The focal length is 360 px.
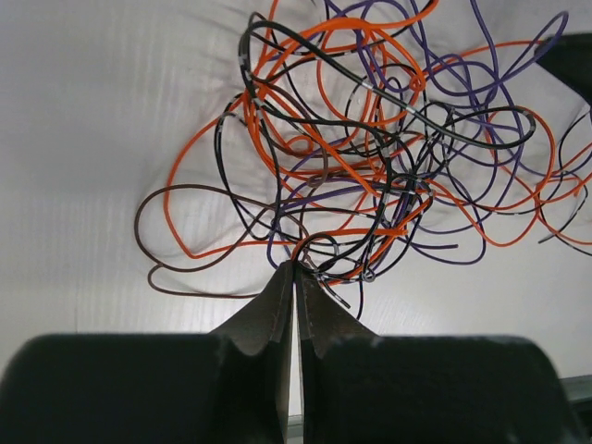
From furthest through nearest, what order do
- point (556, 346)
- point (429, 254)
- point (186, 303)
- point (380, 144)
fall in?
point (556, 346), point (429, 254), point (186, 303), point (380, 144)

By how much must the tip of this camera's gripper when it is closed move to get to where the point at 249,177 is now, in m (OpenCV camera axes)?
(-0.017, -0.045, 0.038)

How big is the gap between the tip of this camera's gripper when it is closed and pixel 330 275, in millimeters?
82

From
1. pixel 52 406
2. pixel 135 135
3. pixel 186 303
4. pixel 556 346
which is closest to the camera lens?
pixel 52 406

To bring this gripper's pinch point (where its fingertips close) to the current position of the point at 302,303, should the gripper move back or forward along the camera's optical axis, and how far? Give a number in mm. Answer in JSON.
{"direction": "back", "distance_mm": 50}

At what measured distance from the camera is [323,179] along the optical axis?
0.648 ft

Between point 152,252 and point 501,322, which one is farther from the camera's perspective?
point 501,322

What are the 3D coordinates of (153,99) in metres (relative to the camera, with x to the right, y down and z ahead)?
(-0.058, -0.058, 0.159)

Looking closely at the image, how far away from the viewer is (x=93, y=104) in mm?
153

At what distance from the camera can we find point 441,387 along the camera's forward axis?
0.029 m

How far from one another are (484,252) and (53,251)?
0.275 metres

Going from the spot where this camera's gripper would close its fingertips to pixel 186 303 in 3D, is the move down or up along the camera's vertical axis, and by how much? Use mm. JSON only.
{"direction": "down", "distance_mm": 24}

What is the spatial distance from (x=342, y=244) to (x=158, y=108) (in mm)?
124

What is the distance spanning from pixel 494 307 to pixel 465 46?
0.705 ft

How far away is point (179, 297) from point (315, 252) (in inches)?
3.22

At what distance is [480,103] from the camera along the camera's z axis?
0.207 metres

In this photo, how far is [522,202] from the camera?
0.827 ft

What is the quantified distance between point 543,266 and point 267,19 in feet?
0.954

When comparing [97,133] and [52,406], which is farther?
[97,133]

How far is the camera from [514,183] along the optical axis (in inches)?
9.60

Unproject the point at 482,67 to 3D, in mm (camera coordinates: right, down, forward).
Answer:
(111, -93, 198)

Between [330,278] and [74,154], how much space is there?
5.97 inches

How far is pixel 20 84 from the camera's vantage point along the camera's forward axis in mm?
143

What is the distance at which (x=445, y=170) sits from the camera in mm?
222

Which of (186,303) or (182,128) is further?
(186,303)

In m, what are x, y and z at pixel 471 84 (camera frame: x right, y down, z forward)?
(0.106, -0.084, 0.201)

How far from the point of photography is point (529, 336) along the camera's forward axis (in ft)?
1.123
